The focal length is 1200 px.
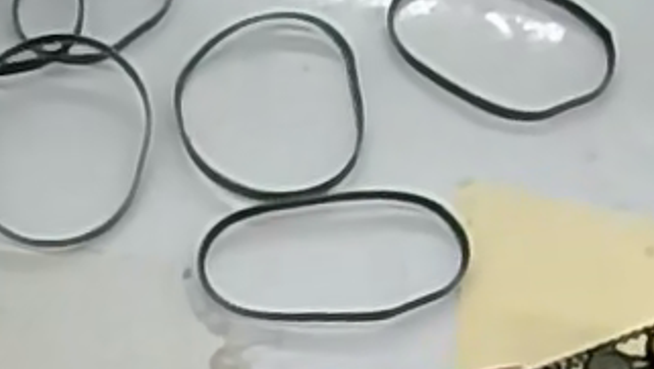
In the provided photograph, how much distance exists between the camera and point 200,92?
354 mm

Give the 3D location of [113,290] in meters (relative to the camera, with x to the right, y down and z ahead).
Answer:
(-0.058, 0.029, 0.325)

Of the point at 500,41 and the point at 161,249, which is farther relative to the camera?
the point at 500,41

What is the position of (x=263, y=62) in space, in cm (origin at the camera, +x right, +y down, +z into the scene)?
(-1.9, -3.7, 36.3)

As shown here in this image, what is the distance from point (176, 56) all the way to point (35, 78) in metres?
0.042

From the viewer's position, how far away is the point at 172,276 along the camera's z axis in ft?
1.072

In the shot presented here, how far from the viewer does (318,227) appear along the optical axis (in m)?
0.335

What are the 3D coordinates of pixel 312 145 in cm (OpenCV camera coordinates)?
(-0.4, -1.1, 34.8)

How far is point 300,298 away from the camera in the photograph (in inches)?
12.78

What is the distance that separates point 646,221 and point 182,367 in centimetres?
13.5

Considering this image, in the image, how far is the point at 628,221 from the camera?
341 mm

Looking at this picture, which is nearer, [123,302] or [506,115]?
[123,302]

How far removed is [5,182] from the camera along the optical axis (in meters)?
0.335

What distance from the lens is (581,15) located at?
37.2 centimetres

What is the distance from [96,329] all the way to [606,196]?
0.147m

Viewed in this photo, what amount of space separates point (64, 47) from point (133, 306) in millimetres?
85

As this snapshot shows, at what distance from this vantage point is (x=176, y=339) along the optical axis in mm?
319

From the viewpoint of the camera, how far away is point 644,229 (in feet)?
1.115

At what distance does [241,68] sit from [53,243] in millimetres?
78

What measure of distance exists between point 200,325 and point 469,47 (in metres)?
0.118
